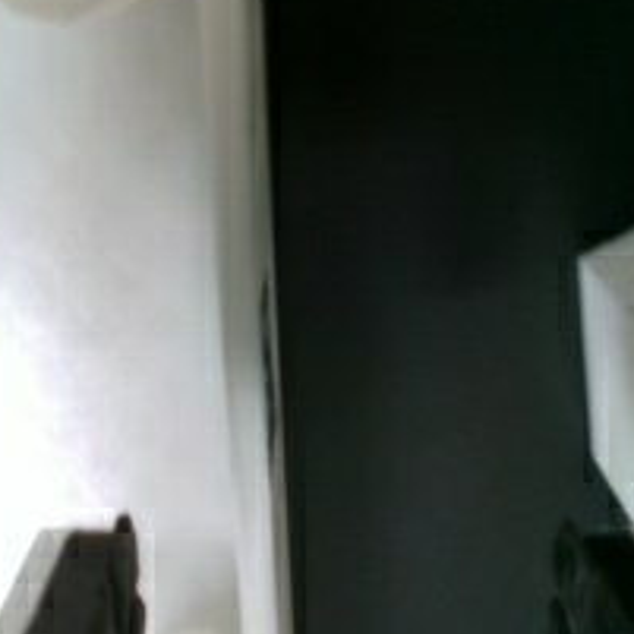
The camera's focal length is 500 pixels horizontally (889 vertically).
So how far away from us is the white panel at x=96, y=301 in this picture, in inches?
Looks like 4.2 in.
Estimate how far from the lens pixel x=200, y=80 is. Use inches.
Its depth is about 3.8 in.
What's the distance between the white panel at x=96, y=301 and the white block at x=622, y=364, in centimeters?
It comes to 11.2 cm.
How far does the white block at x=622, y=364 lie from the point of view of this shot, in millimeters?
About 107 mm.
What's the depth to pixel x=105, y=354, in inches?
Looks like 4.3 in.
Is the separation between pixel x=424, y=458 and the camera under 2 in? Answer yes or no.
No.
